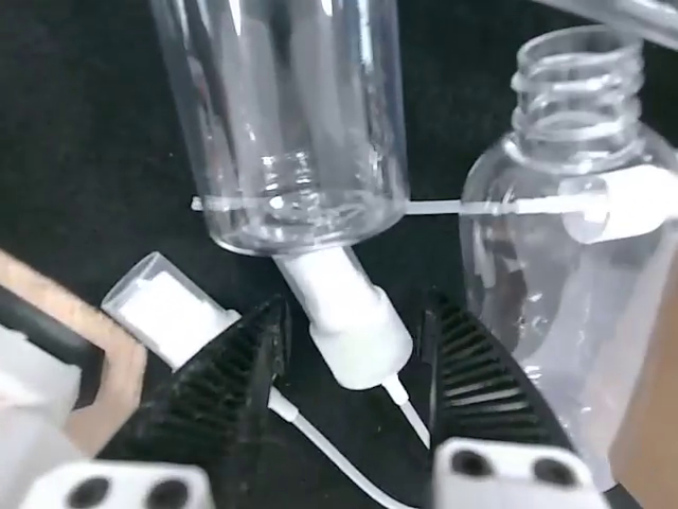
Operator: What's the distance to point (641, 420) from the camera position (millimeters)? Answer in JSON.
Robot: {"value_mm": 148}
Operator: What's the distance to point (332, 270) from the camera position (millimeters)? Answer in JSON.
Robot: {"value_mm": 118}
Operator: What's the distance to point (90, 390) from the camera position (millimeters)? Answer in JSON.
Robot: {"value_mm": 137}
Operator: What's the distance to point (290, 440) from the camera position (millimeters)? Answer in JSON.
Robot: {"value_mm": 160}
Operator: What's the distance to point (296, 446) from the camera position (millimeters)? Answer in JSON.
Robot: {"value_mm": 161}
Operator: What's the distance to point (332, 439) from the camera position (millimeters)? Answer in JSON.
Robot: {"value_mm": 163}
